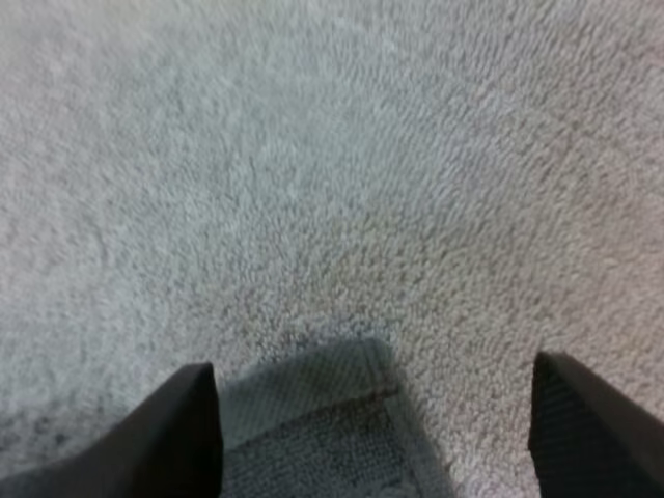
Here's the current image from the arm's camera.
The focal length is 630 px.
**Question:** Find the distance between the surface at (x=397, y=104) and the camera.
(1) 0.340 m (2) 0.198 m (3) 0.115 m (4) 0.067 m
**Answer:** (2) 0.198 m

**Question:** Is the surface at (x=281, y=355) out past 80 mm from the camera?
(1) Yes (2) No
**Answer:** (1) Yes

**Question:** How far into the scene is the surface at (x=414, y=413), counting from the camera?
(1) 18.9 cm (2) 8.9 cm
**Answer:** (1) 18.9 cm

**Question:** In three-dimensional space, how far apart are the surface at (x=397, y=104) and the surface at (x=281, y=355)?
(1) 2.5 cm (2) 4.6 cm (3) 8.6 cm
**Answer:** (3) 8.6 cm

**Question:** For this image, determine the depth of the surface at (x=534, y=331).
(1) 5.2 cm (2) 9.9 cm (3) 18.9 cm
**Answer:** (3) 18.9 cm

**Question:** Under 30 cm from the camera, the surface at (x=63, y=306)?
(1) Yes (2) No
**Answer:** (1) Yes

